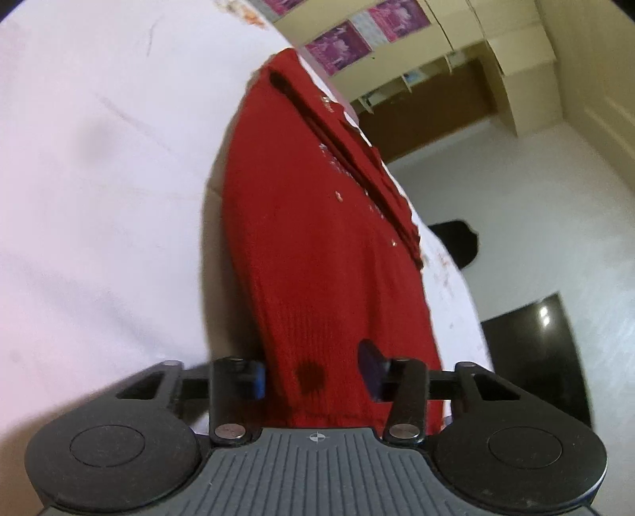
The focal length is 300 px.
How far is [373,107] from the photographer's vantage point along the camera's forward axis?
2955mm

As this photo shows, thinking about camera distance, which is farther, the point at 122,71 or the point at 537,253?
the point at 537,253

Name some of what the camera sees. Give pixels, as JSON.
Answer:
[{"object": "red sweater", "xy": [318, 246]}]

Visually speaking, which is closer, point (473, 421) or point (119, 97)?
point (473, 421)

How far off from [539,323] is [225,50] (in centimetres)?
224.0

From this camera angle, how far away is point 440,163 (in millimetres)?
3227

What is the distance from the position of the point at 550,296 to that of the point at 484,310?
657 mm

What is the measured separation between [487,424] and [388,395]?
4.3 centimetres

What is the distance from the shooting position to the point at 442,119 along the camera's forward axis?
9.952 feet

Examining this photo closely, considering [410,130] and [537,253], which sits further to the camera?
[410,130]

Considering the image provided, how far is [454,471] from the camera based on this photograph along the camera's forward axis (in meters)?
0.049

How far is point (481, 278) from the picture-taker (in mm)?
2362

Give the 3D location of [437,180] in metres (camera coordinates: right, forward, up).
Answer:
(1.414, 3.146, 1.119)

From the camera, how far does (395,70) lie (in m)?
2.215

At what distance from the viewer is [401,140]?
10.981 ft

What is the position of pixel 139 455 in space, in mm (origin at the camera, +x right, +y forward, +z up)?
(-40, 49, -40)

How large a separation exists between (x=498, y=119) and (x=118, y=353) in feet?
13.601

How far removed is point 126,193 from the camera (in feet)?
0.305
